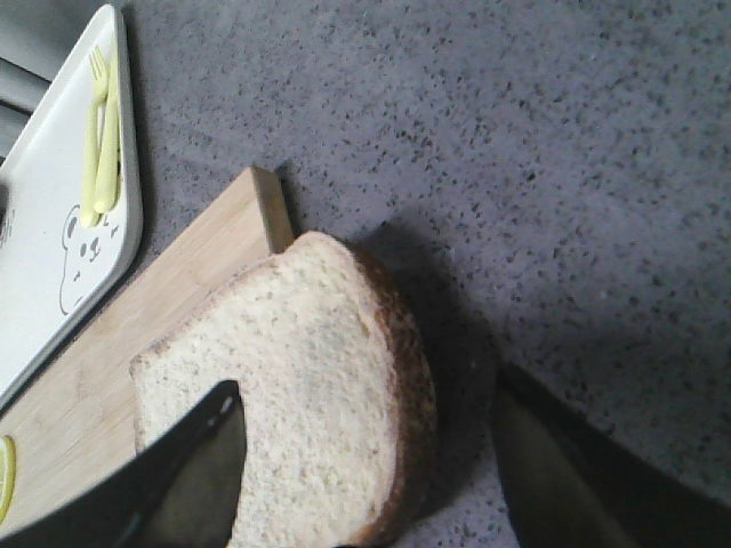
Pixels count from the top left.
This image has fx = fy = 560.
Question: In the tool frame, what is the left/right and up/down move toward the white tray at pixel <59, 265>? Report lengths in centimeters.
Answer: You'd move 23.4 centimeters to the left and 8.3 centimeters down.

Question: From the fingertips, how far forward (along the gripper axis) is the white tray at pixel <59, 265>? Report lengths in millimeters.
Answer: That'd be 301 millimeters.

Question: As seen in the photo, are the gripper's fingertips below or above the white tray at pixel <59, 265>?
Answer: In the photo, the gripper's fingertips are below the white tray at pixel <59, 265>.

